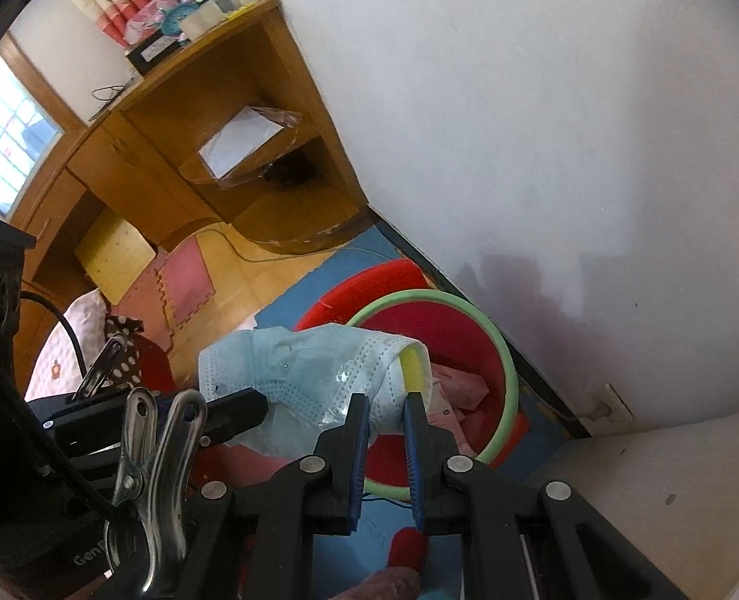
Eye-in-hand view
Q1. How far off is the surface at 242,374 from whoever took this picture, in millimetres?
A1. 146 mm.

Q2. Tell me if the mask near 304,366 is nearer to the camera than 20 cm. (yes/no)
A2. Yes.

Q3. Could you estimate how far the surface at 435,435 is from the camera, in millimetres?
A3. 91 mm.

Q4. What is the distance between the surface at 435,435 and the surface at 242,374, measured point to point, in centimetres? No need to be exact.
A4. 10 cm.

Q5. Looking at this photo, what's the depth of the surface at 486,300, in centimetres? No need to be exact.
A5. 67 cm.

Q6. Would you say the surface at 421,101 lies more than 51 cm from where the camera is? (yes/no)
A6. No.

